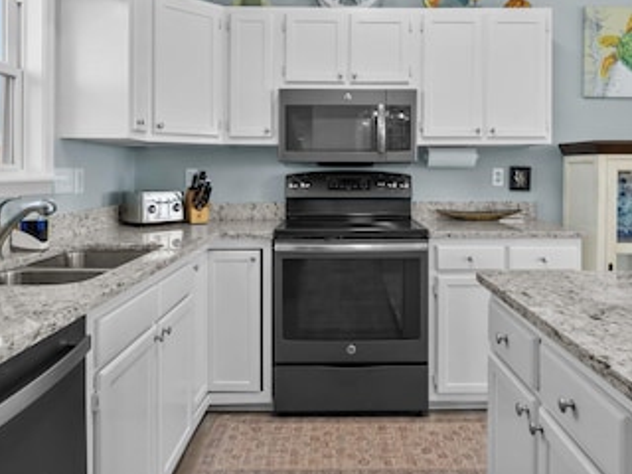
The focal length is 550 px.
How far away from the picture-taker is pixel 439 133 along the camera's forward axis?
2.97 metres

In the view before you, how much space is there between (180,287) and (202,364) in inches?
23.3

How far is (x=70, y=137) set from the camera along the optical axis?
249cm

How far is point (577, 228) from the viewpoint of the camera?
120 inches

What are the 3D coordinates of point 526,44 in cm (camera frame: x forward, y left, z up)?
(287, -115, 105)

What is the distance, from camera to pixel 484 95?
9.61 feet

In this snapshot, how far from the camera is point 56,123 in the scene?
2.47 metres

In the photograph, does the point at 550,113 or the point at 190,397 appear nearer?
the point at 190,397

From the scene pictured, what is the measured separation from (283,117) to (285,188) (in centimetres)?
51

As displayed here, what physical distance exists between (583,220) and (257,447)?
2.03m

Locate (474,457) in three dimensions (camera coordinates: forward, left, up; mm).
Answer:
(2417, -680, -920)

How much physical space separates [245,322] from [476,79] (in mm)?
1767

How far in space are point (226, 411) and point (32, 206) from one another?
1.53 m

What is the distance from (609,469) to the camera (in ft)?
3.02

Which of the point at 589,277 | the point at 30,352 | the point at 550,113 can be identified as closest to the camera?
the point at 30,352

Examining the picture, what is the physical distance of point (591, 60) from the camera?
3191 mm

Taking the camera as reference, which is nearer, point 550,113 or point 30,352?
point 30,352

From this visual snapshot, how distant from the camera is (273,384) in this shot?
2.79m

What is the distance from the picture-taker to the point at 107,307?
4.98 feet

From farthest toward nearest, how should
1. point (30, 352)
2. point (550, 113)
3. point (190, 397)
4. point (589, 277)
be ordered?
point (550, 113)
point (190, 397)
point (589, 277)
point (30, 352)

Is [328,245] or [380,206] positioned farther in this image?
[380,206]

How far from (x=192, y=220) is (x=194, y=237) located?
626 mm

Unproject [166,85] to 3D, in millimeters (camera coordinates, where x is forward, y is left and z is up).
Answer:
(2742, 741, 765)
